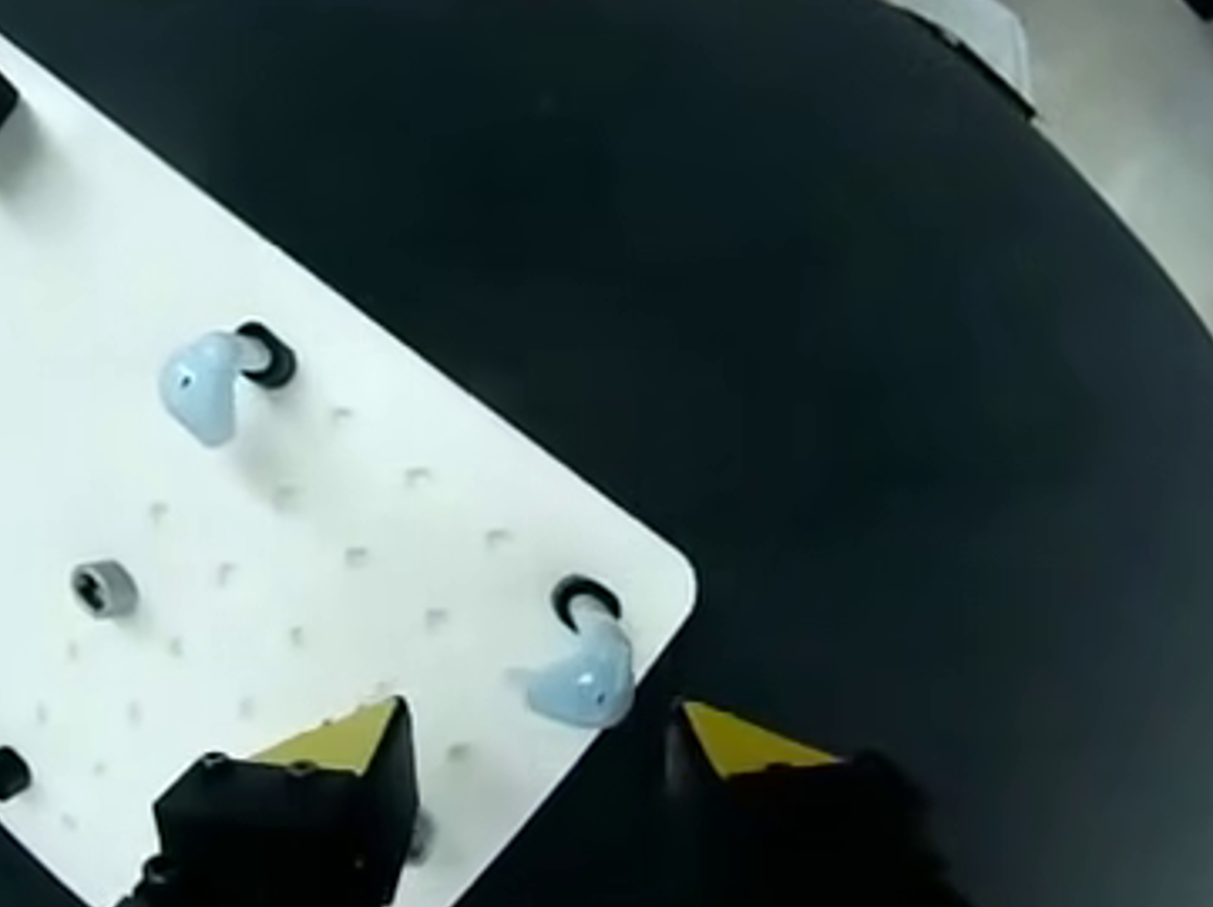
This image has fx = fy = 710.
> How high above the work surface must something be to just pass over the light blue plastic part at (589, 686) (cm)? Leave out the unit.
3.9
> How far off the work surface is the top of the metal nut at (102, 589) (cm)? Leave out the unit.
1.8
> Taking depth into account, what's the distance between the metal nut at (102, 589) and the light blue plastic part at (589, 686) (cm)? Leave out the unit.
10.0
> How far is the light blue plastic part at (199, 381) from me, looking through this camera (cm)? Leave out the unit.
10.5
